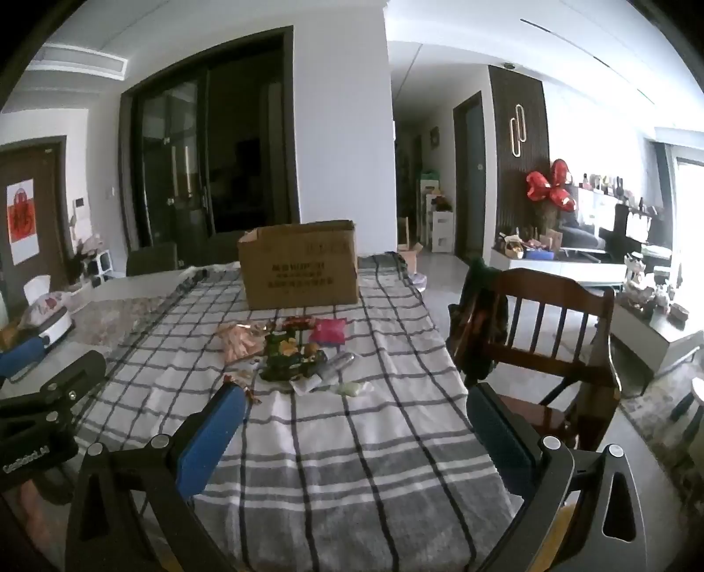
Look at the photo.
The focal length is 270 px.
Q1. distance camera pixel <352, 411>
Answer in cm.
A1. Maybe 29.1 centimeters.

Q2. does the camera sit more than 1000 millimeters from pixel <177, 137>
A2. yes

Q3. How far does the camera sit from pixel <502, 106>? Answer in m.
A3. About 1.813 meters from the camera.

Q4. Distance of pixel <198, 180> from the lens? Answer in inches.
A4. Somewhere near 62.4 inches.

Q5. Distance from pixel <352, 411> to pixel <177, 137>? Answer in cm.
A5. About 223.0 centimeters apart.

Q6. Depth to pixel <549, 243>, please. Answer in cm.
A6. About 209.9 centimeters.

